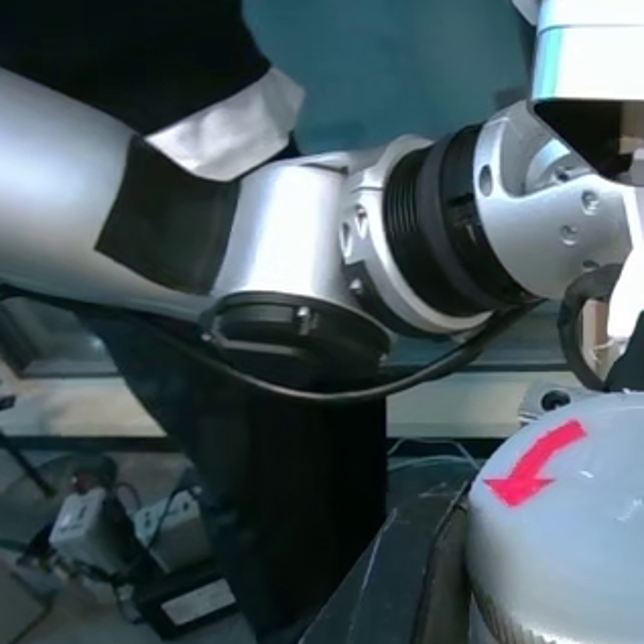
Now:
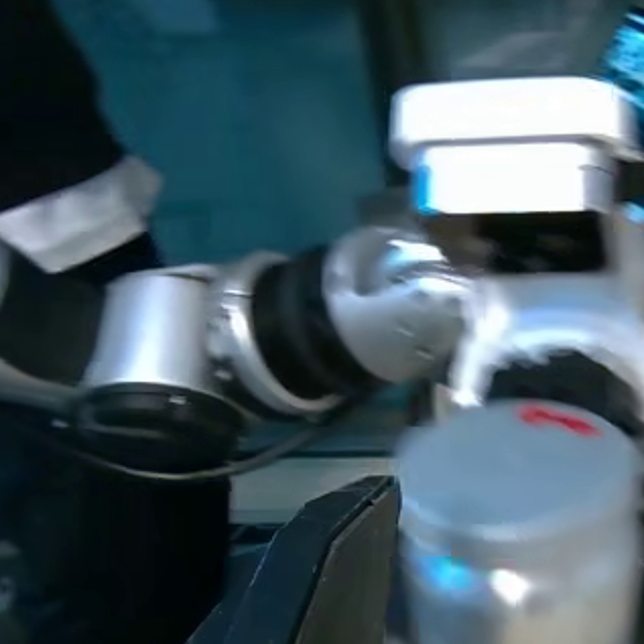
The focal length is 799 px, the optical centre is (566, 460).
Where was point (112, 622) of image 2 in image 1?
[282, 533]
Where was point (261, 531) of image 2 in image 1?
[421, 444]
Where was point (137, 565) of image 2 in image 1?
[300, 480]
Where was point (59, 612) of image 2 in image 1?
[234, 523]
